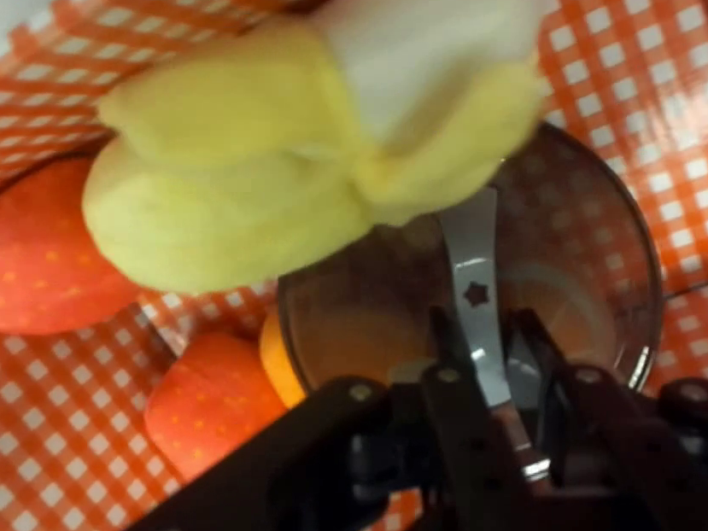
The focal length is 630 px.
I wonder if the point at (644, 458) is further away from the camera than the lid at (574, 207). Write 1 for yes and 0 for no.
Answer:
0
Tell me: the point at (645, 504) or the point at (193, 280), which is nearer the camera?
Answer:
the point at (645, 504)
Depth-wise, the point at (78, 507) or the point at (404, 310): which comes first?
Answer:
the point at (404, 310)
For the log: distance between the lid at (574, 207) and the point at (103, 105)?
Answer:
roughly 128 mm
How much distance separates the camera from the point at (103, 105)?
Answer:
roughly 148 mm
So how far away from us is the point at (338, 334) in this picture?
Answer:
roughly 186 mm
